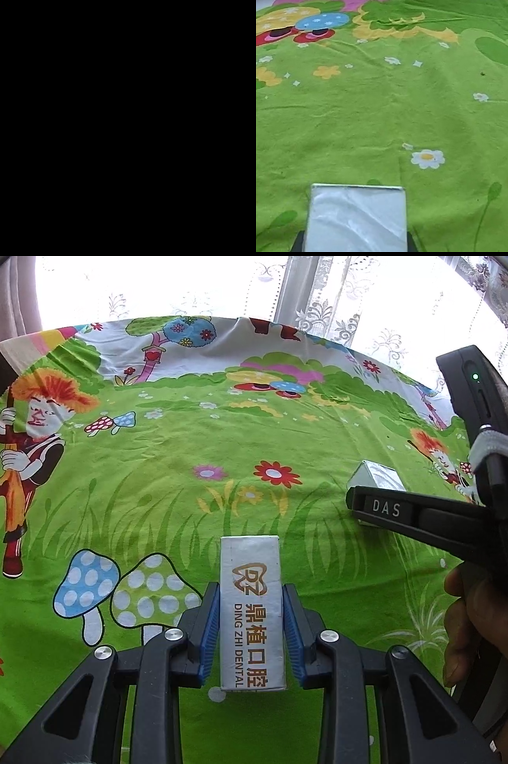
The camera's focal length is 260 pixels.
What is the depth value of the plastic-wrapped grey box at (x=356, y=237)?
9.0 cm.

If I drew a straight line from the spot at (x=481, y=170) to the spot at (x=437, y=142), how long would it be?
3.3 cm.

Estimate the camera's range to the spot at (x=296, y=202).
13.3 cm.

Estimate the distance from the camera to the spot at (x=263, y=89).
19.0 cm.

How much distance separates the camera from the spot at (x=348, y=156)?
15.3 cm.

